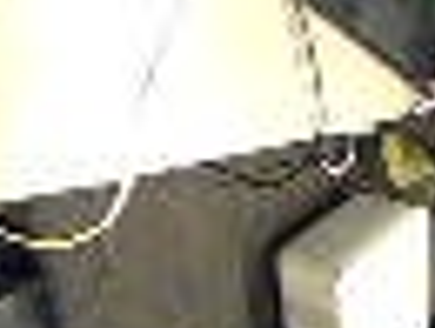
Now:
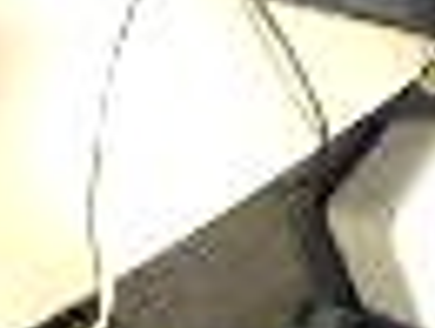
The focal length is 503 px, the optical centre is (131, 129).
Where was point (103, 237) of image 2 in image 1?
[140, 135]
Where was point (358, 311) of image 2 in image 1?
out of view
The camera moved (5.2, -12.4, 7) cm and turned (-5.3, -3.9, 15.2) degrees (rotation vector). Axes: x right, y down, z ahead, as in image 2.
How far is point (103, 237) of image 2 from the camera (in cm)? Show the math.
In image 1: (140, 135)
Lens distortion: small
Corrected for the turn = (140, 135) rotated by (5.3, 3.9, -15.2) degrees = (169, 82)
Parallax in y = 82 - 237 = -155 px
Pixels from centre = 82 - 129 = -47 px
Depth = (focal length · move down - pixels from centre · move ahead) / parallax = (503 · (-12.4) - (-47) · 7) / (-155) = (-6237.2 - (-329)) / (-155) = -5908.2 / (-155) = 38.1 cm
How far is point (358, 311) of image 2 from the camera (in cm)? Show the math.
In image 1: out of view, so can't triangulate
Depth by eye ≈ 153.7 cm
